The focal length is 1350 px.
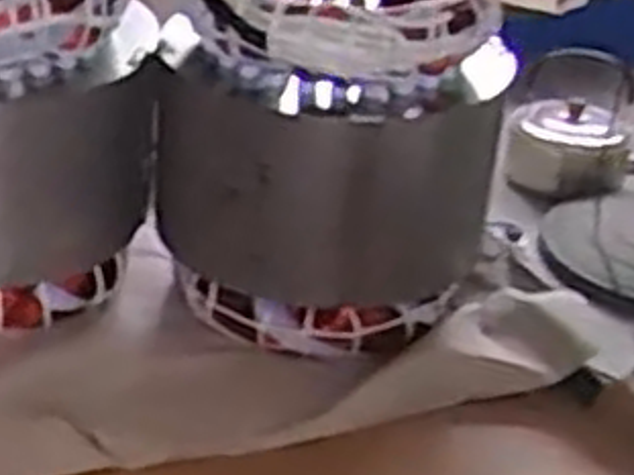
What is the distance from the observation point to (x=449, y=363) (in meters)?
0.60

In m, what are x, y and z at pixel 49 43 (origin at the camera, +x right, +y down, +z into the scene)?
(-0.108, -0.079, 0.542)

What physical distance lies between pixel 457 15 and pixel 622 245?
2.05 meters

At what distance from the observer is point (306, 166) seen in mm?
546

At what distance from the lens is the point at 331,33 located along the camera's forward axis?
52.8cm

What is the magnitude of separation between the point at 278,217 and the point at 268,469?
0.10 m

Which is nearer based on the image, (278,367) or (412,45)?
(412,45)

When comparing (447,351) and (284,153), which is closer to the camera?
(284,153)

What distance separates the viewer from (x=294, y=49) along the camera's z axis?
537 mm

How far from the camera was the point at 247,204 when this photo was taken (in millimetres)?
561

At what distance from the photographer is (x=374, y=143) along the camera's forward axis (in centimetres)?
54.8

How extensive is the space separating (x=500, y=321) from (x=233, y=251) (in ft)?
0.44

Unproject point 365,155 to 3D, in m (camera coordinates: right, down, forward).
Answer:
(0.019, -0.033, 0.551)

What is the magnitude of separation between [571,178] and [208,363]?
2.23 meters

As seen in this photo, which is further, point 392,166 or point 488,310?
point 488,310

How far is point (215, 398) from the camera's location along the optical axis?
1.898 ft

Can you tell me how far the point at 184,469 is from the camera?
53.1 centimetres

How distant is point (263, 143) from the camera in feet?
1.78

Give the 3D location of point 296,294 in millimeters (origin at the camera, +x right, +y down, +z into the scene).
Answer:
(-9, 24, 583)

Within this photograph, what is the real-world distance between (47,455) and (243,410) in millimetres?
88

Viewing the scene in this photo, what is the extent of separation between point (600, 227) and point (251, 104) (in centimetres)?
211.5
